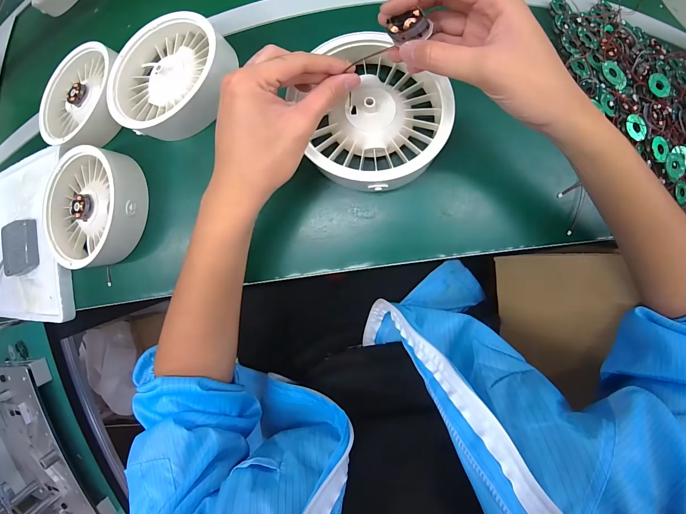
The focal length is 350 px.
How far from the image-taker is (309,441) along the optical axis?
0.28 metres

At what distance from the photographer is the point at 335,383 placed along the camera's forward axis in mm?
362

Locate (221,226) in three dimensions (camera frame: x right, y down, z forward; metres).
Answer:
(-0.090, -0.024, 0.246)

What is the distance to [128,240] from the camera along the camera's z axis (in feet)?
1.11

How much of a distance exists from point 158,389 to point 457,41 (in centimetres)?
37.7

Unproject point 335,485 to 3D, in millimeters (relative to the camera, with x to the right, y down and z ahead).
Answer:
(-5, 161, 206)

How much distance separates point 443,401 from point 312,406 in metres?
0.16

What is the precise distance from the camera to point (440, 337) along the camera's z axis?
315 millimetres

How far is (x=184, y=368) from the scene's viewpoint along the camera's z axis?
0.970 ft

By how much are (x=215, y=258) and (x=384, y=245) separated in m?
0.16

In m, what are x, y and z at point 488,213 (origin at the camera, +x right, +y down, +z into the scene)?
(0.147, -0.047, 0.329)

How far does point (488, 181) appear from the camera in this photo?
0.33 meters

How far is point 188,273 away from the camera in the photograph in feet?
0.88

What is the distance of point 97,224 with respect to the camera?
32.4 cm

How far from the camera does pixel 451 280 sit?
17.68 inches

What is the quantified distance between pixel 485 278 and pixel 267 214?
31.0cm

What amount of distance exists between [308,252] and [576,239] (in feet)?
0.95
